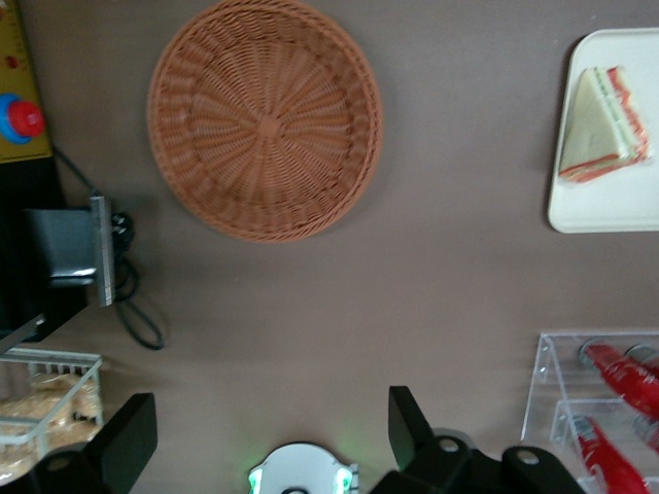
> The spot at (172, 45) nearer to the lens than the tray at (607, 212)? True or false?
True
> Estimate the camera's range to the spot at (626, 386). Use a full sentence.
By my estimate, the spot at (626, 386) is 55.0 cm from the camera.
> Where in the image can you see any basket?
(266, 119)
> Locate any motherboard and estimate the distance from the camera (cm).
The camera can't see the motherboard from here.
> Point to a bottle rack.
(597, 401)
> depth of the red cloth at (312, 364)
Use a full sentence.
I can't spot any red cloth.
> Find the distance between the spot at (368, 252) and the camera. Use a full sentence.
From the lens, the spot at (368, 252) is about 60.7 cm away.
